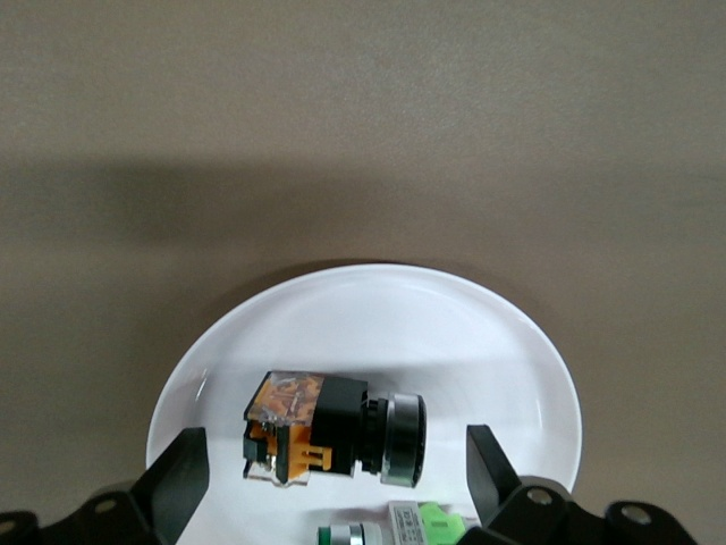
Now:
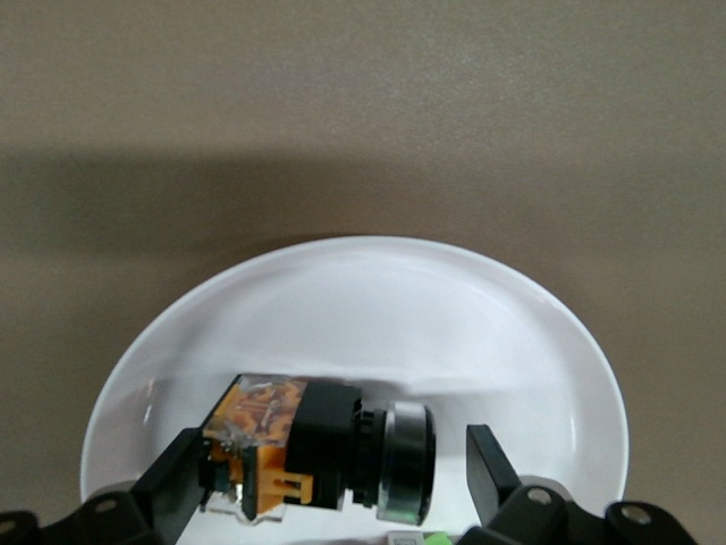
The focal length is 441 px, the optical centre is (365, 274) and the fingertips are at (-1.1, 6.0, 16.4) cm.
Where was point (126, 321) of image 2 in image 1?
[178, 331]
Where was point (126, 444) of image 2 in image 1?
[179, 424]
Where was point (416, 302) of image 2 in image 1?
[410, 311]
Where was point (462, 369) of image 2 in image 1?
[446, 363]
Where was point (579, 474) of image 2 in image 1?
[545, 450]
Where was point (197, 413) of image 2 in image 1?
[235, 403]
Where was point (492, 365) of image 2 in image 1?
[471, 360]
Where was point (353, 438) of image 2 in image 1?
[362, 420]
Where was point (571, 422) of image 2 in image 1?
[537, 408]
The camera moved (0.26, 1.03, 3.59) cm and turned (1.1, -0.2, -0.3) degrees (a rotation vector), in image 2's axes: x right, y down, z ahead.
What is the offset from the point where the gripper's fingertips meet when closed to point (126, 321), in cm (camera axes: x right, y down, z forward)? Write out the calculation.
Same point in image 1: (178, 331)
Lens distortion: small
With the camera's turn undone = (178, 331) rotated by (-1.1, 0.2, 0.3) degrees = (179, 339)
Shift in x = 179 - 126 = 53 px
Pixels from centre = 179 - 365 = -186 px
Depth = (focal length · move right - pixels from centre · move ahead) / shift = (441 · 0.26 - (-186) · 3.59) / 53 = (114.66 - (-667.74)) / 53 = 782.4 / 53 = 14.8 cm
Right of the camera = (x - centre x) · depth / focal length = (126 - 365) · 14.8 / 441 = -8.0 cm
Down from the camera = (y - centre y) · depth / focal length = (321 - 274) · 14.8 / 441 = 1.6 cm
From the fingertips = (right, down, depth) - fingertips = (-8.0, 1.6, 14.8) - (-1.1, 6.0, 16.4) = (-6.9, -4.4, -1.6) cm
If I closed now, would that point be between the fingertips? no
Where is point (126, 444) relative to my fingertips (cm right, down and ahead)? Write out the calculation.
Same point in image 1: (179, 424)
Lens distortion: small
With the camera's turn undone = (179, 424) rotated by (-1.1, 0.2, 0.3) degrees = (179, 432)
Shift in x = 179 - 126 = 53 px
Pixels from centre = 179 - 365 = -186 px
Depth = (focal length · move right - pixels from centre · move ahead) / shift = (441 · 0.26 - (-186) · 3.59) / 53 = (114.66 - (-667.74)) / 53 = 782.4 / 53 = 14.8 cm
Right of the camera = (x - centre x) · depth / focal length = (126 - 365) · 14.8 / 441 = -8.0 cm
Down from the camera = (y - centre y) · depth / focal length = (444 - 274) · 14.8 / 441 = 5.7 cm
From the fingertips = (right, down, depth) - fingertips = (-8.0, 5.7, 14.8) - (-1.1, 6.0, 16.4) = (-6.9, -0.3, -1.6) cm
If I closed now, would that point be between the fingertips? no
